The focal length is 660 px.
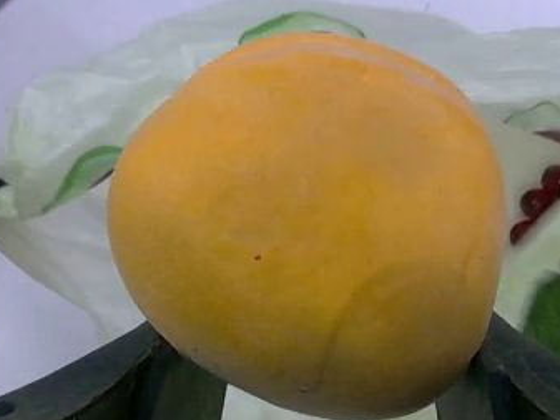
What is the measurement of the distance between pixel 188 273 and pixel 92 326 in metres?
0.39

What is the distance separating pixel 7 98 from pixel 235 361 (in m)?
0.50

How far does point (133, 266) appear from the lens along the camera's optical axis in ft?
0.33

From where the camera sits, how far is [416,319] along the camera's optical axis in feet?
0.30

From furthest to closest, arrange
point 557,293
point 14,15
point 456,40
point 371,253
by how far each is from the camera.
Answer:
point 14,15 > point 456,40 > point 557,293 > point 371,253

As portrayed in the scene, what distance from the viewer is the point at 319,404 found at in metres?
0.10

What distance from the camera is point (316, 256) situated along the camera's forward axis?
9.0 centimetres

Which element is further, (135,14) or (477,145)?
(135,14)

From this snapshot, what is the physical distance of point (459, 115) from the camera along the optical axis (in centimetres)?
10.1

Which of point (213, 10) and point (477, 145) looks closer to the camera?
point (477, 145)

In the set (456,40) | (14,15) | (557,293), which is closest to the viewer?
(557,293)

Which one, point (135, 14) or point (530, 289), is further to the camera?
point (135, 14)

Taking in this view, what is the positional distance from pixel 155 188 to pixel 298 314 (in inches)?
1.09

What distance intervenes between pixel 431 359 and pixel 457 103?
4.1 cm

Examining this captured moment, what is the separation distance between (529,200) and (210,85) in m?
0.33

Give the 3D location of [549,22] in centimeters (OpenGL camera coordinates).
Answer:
(18.7, 13.1, -43.8)

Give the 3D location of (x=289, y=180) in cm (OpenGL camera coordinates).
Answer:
(0.2, 0.4, -9.2)

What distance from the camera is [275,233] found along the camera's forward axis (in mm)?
91

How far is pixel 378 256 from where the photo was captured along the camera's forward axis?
0.09 metres

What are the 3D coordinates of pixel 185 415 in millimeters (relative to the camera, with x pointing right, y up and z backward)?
(-15, -32, -105)

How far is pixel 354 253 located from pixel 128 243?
1.34 inches

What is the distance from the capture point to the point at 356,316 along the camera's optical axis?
9.0 cm

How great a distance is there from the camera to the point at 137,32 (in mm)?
521
